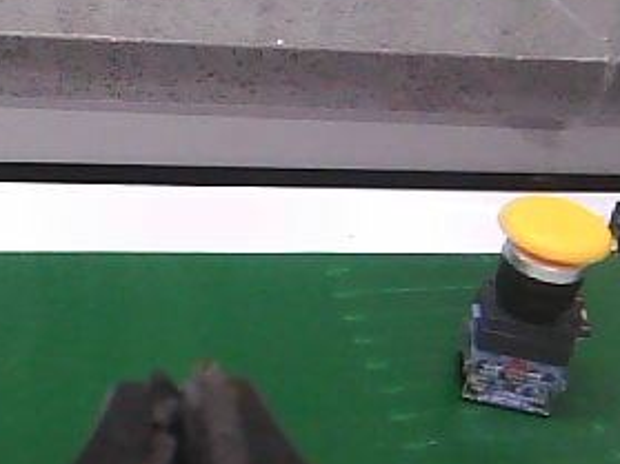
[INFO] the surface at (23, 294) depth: 16.8 in.
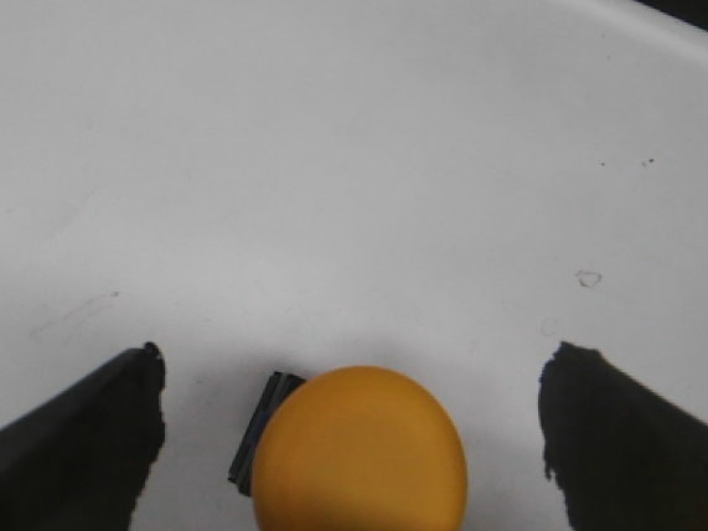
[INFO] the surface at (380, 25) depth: 8.5 in.
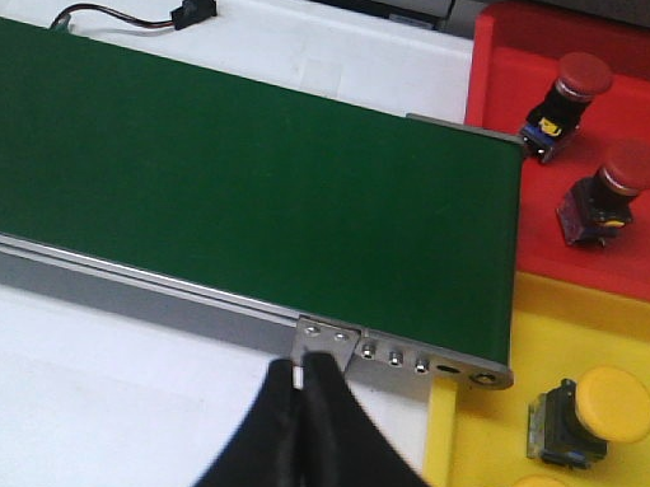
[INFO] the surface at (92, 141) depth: 14.3 in.
